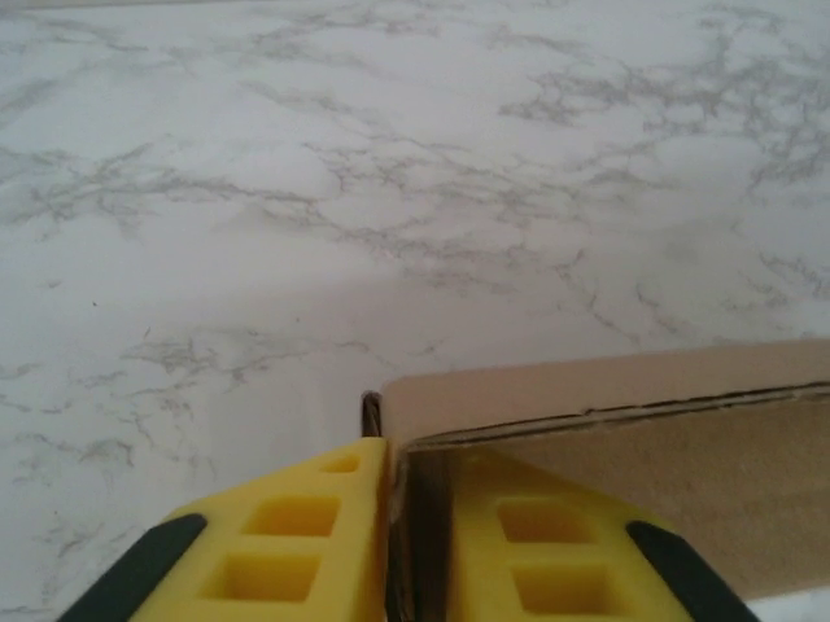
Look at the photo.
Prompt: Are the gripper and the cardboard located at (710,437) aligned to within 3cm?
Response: no

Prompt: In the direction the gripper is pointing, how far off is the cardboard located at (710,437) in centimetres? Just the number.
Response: 1

